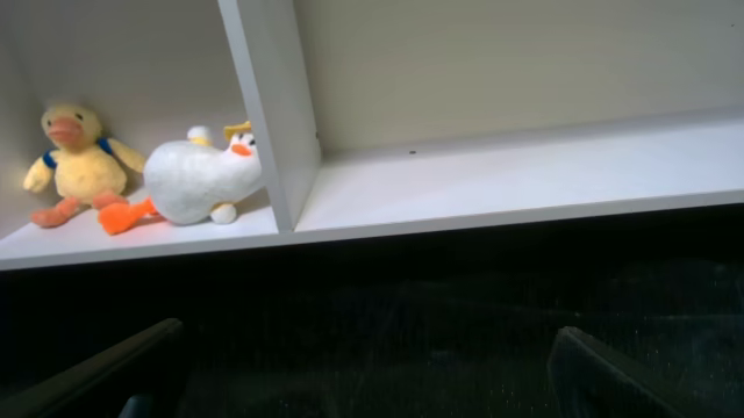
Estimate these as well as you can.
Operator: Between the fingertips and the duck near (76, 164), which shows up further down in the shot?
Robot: the fingertips
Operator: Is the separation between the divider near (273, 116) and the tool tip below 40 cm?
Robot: yes
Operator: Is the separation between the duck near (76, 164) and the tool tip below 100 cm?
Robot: yes
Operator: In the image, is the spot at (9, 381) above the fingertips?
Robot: no
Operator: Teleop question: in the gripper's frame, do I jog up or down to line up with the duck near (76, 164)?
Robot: down
